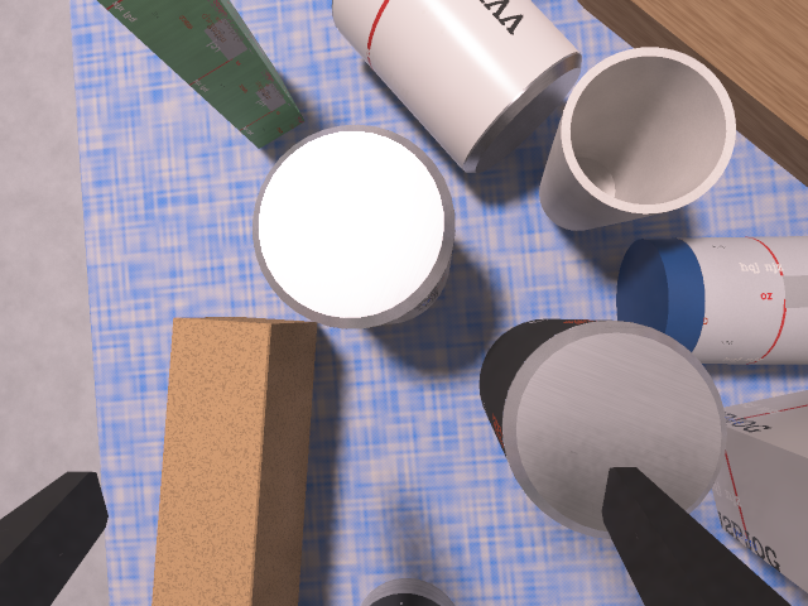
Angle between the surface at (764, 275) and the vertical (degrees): 71
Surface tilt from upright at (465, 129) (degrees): 35
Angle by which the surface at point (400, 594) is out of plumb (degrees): 1
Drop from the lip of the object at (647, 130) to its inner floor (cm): 8.6
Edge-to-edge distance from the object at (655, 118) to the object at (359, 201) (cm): 4.7
